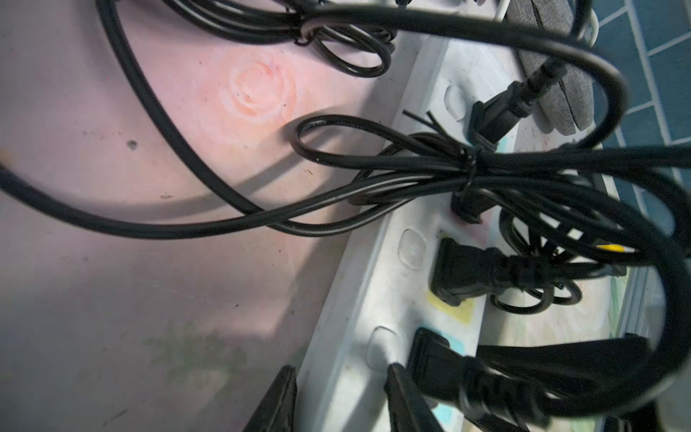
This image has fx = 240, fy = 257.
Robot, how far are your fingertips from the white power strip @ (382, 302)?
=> 1.2 in
